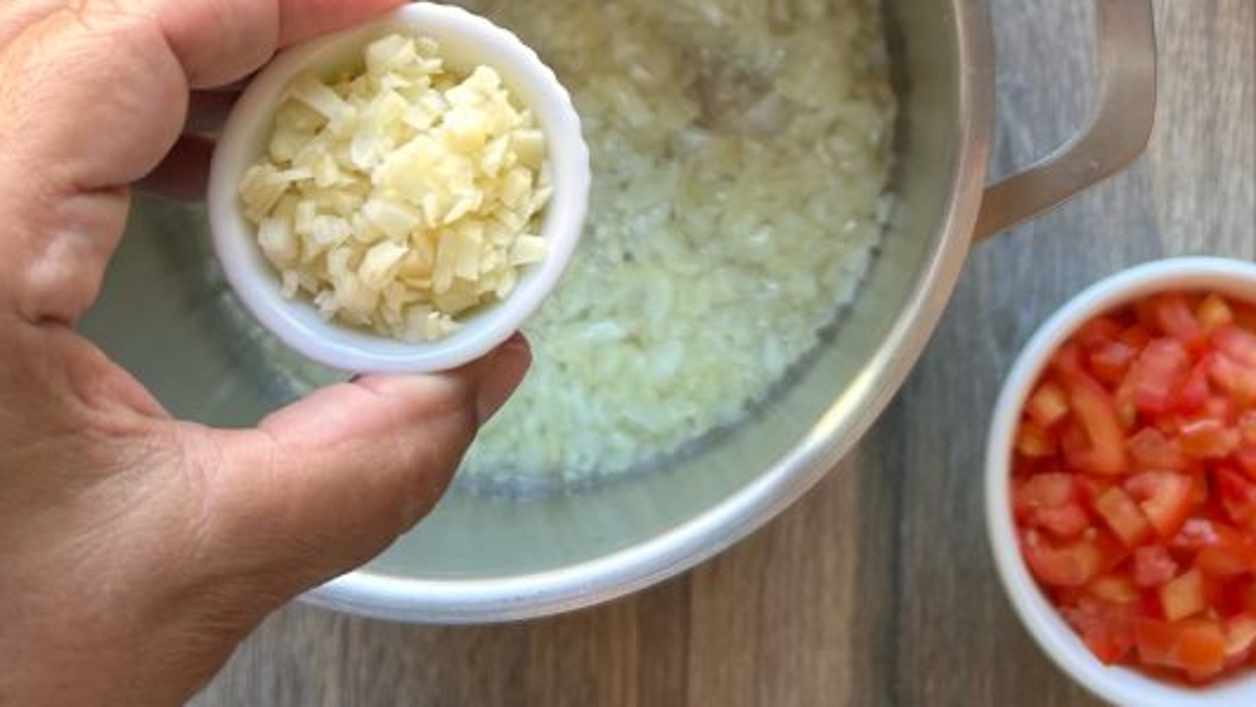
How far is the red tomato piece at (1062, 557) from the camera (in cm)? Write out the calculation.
Edge pixels: (1020, 551), (1103, 559)
True size ≈ 2.0 cm
Size in pixels = sqrt((1103 - 1020)^2 + (559 - 551)^2) = 83 px
Focal length ≈ 1540 px
Distance from the camera = focal length * true size / size in pixels = 1540 * 2.0 / 83 = 37.1 cm
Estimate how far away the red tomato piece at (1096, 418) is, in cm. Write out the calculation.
Edge pixels: (1087, 375), (1107, 476)
True size ≈ 2.5 cm
Size in pixels = sqrt((1107 - 1087)^2 + (476 - 375)^2) = 103 px
Distance from the camera = focal length * true size / size in pixels = 1540 * 2.5 / 103 = 37.4 cm
